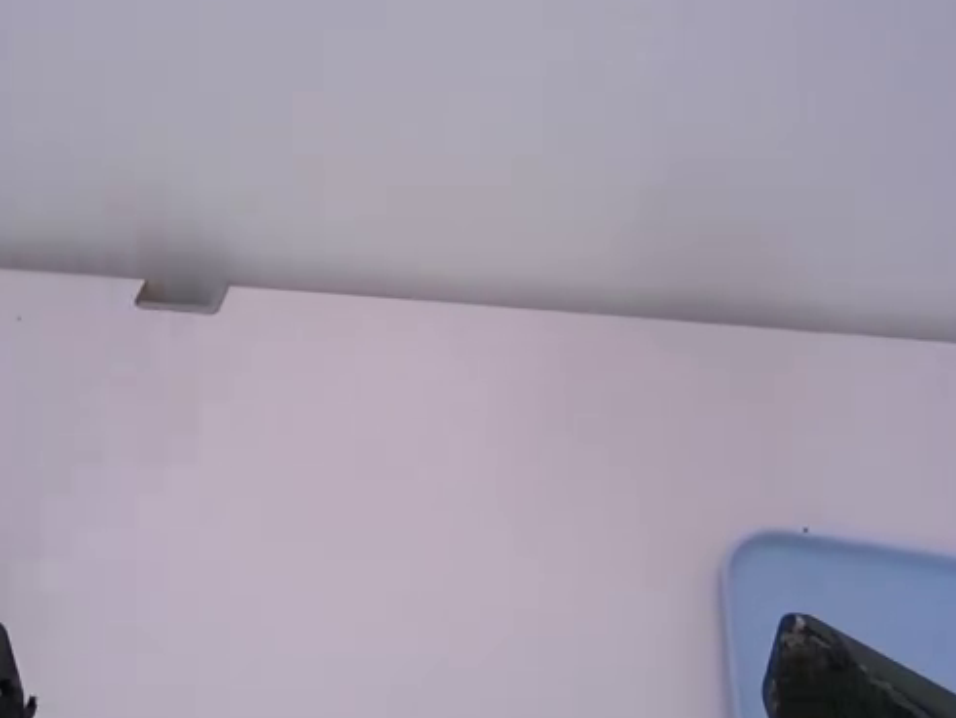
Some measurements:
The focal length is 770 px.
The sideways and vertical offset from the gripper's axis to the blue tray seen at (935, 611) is 27.6 cm to the right and 20.0 cm down.
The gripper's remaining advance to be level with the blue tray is 22.6 cm.
